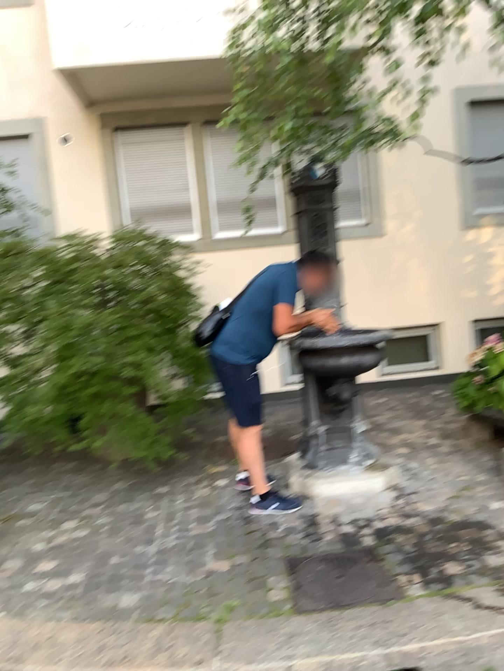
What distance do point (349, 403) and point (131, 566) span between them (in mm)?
1619

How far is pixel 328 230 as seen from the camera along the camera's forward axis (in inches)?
144

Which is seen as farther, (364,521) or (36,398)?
(36,398)

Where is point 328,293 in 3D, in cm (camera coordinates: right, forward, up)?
(48, 360, 26)

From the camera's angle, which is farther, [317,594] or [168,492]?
[168,492]

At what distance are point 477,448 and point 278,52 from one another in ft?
9.80

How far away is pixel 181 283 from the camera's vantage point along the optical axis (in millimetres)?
4344

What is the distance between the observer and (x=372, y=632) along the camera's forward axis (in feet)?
7.33

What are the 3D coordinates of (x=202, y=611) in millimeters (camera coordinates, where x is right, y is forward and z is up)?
(-222, 2445, -1210)

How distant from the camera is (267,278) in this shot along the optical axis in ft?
10.3

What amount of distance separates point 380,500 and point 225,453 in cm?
151

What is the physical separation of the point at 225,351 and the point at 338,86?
155cm

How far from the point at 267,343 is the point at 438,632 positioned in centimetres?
169

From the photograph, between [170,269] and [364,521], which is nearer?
[364,521]

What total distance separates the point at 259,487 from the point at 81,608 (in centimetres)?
121

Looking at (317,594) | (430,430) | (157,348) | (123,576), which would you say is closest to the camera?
(317,594)

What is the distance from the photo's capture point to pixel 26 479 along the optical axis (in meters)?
4.34

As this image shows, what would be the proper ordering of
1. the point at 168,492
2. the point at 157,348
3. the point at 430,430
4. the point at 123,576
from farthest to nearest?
the point at 430,430, the point at 157,348, the point at 168,492, the point at 123,576

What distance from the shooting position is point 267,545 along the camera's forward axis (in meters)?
2.99

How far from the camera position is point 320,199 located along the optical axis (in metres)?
3.62

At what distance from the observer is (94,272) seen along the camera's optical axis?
13.1 feet

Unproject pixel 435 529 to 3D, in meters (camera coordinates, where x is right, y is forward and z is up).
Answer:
(0.97, 2.98, -1.04)

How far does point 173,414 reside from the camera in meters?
4.26
